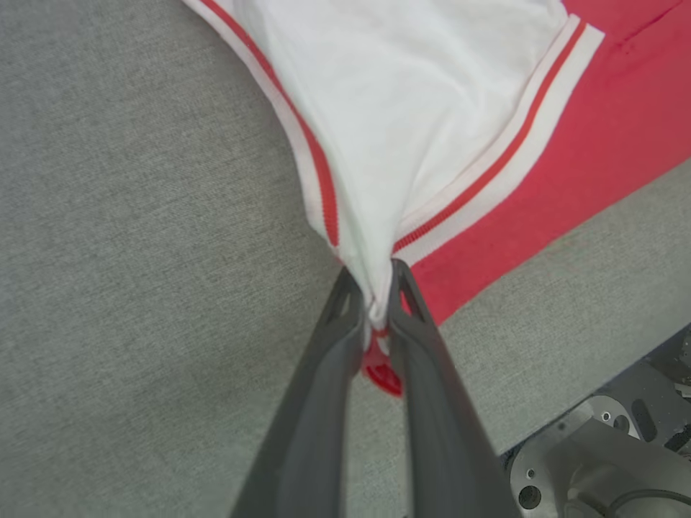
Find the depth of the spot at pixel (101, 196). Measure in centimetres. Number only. 12.9
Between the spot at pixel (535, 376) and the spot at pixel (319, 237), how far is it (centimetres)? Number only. 12.3
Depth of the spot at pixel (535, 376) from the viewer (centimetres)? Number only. 16.5
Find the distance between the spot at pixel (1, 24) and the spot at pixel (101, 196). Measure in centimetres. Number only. 7.5
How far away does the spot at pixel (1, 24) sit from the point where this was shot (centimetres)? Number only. 12.4
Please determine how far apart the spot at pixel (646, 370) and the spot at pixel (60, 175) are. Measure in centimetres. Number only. 53.7
